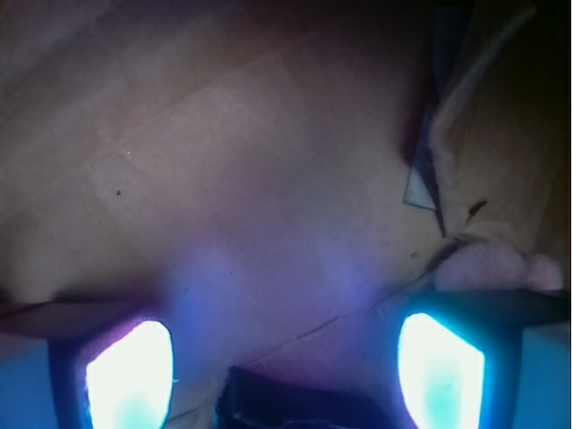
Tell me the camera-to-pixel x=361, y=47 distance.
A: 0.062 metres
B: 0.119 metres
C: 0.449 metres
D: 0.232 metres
A

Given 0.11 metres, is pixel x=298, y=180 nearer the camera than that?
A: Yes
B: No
A

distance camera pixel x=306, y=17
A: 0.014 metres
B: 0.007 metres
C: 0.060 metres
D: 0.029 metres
C

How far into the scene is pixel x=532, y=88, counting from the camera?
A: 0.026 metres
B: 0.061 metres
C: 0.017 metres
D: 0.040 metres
B

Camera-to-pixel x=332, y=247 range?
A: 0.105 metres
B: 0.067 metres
B

